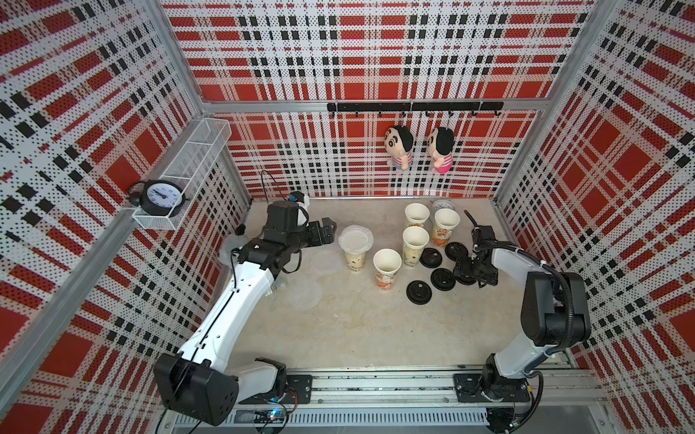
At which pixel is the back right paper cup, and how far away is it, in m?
(446, 219), 0.978 m
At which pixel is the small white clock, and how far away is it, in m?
(440, 204), 1.158 m
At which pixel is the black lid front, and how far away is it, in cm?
(419, 292), 92.4 cm
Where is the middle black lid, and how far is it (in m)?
(442, 280), 0.949 m
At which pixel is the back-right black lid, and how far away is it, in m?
(454, 251), 1.029 m
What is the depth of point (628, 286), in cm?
66.8
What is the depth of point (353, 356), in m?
0.814
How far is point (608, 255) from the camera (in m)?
0.720
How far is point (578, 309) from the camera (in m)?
0.476
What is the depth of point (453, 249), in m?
1.043
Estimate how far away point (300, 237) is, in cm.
63.5
